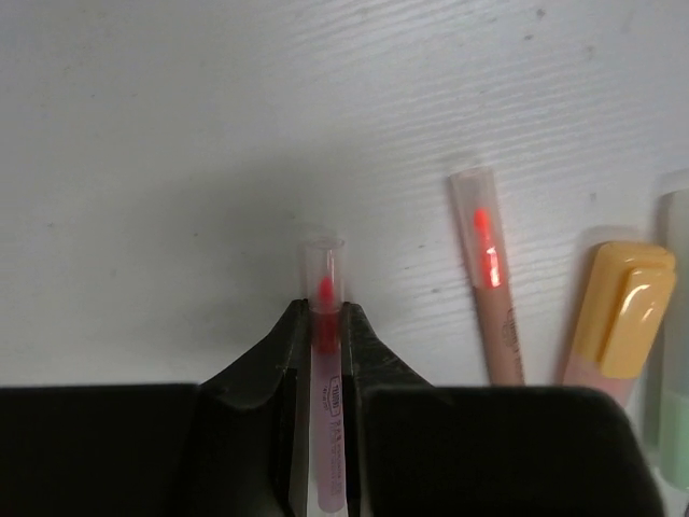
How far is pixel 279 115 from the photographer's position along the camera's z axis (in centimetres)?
12.8

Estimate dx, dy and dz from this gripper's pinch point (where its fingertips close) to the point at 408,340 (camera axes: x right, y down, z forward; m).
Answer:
(0.028, 0.012, 0.006)

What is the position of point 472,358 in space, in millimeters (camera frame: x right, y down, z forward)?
(47, 35, 158)

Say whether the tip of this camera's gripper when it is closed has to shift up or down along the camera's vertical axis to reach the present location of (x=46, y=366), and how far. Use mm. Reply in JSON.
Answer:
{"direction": "down", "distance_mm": 23}

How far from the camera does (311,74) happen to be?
0.12 metres

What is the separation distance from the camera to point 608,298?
0.453 feet

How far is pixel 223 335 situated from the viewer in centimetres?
15.4

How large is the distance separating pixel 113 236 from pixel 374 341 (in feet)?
0.32

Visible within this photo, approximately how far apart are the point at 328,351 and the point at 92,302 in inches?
3.41

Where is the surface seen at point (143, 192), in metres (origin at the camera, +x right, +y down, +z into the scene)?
(-0.066, -0.023, 0.136)

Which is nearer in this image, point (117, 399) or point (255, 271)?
point (117, 399)

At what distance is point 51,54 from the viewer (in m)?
0.12

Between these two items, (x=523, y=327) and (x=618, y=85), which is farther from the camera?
(x=523, y=327)

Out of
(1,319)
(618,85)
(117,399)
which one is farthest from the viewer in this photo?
(1,319)

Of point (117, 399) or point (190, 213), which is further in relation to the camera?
point (190, 213)

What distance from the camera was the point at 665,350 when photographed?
149 mm

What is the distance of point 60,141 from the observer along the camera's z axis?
0.13m

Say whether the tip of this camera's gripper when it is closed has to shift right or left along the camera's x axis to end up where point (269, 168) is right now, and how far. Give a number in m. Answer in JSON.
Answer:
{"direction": "left", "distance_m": 0.019}

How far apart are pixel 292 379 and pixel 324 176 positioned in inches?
2.85

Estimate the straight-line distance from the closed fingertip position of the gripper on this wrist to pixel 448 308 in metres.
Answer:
0.04

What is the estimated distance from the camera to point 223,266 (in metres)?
0.14

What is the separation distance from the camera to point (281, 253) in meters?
0.14

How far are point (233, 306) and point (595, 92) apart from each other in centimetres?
13.6

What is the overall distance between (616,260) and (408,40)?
95mm

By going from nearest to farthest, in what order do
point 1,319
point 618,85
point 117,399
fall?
point 117,399 < point 618,85 < point 1,319

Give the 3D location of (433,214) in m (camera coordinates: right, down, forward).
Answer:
(0.028, -0.016, 0.138)

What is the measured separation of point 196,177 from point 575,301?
0.448 feet
